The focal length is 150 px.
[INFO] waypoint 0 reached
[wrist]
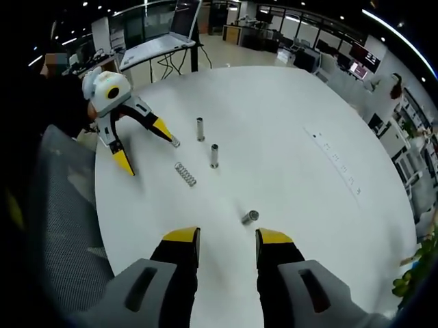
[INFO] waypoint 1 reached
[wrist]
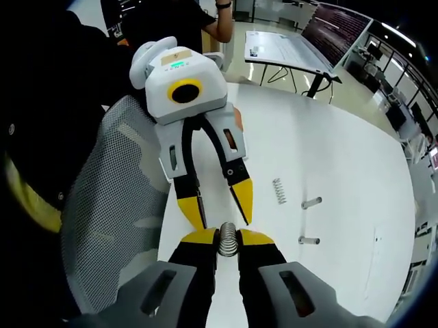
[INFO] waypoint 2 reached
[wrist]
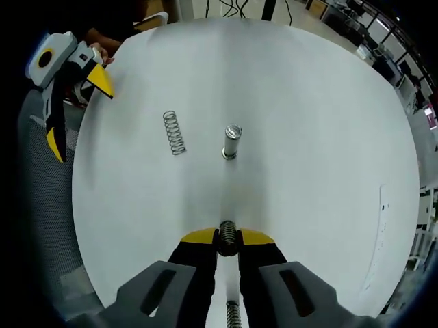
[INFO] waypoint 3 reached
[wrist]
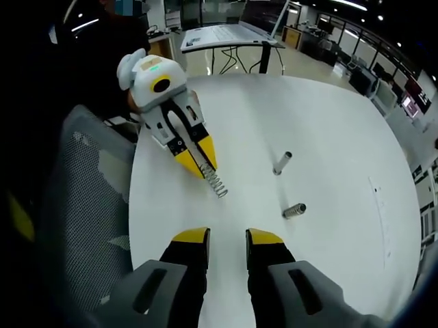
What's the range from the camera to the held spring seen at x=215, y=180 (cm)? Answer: 19.9 centimeters
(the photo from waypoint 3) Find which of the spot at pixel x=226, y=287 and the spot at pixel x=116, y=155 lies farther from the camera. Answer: the spot at pixel x=116, y=155
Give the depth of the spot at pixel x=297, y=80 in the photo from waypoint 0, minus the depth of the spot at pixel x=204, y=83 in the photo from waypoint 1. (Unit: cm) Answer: 48.5 centimeters
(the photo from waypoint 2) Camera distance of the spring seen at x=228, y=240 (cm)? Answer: 9.9 centimeters
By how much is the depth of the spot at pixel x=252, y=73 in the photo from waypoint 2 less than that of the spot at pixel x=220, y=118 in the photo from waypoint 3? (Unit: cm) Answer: 13.7 centimeters
